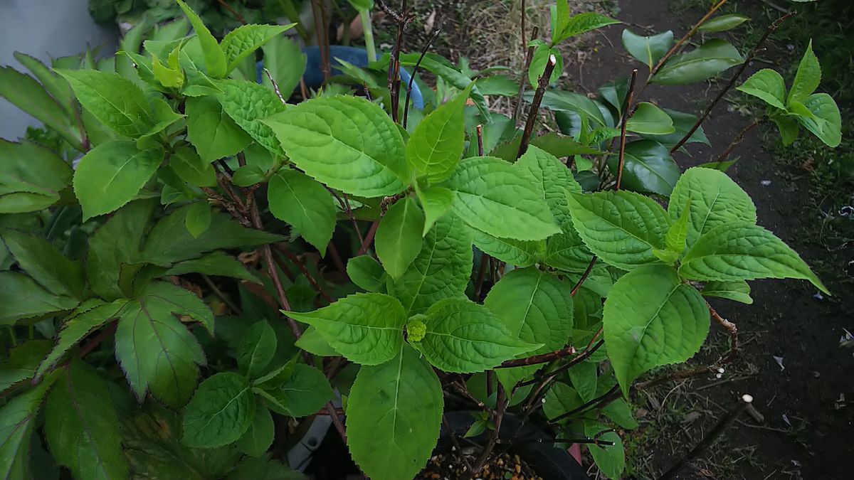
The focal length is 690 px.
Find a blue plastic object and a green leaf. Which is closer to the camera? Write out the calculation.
Blue plastic object: at (347, 57), depth ≈ 126.7 cm
Green leaf: at (345, 145), depth ≈ 45.4 cm
Compare the depths: 45.4 < 126.7
Closer: green leaf
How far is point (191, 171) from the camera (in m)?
0.530
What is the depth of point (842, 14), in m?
1.641
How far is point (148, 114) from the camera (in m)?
0.532
